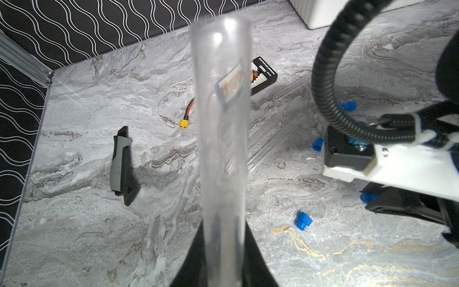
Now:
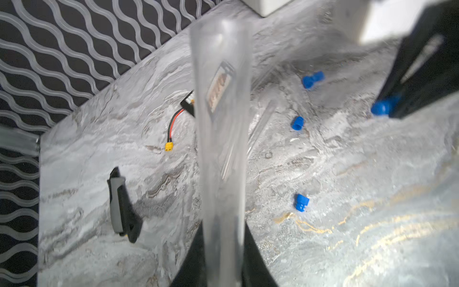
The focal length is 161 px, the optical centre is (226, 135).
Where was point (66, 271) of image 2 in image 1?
[52, 211]
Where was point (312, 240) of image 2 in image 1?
[304, 261]
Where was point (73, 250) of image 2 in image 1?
[63, 193]
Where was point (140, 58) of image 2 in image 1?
[174, 27]
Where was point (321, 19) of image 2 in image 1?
[366, 50]
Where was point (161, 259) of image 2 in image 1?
[151, 231]
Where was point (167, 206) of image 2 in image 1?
[169, 181]
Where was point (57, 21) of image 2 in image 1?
out of view
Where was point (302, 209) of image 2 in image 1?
[302, 228]
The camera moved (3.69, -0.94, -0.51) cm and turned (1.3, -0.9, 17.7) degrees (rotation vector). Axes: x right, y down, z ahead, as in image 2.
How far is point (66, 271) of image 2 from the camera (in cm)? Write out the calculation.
Match in image 1: (52, 211)
Lens distortion: small, but non-square pixels can throw off triangulation
Estimated depth ≈ 28.6 cm
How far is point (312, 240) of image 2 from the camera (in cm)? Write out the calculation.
Match in image 1: (304, 261)
Lens distortion: small, but non-square pixels can throw off triangulation
Estimated depth ≈ 21.8 cm
